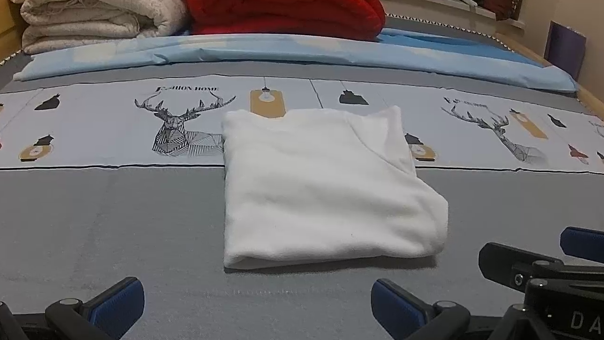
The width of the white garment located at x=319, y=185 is 22.6cm.
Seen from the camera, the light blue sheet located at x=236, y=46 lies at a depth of 82.5cm.
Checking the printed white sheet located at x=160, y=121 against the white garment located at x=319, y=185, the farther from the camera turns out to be the printed white sheet.
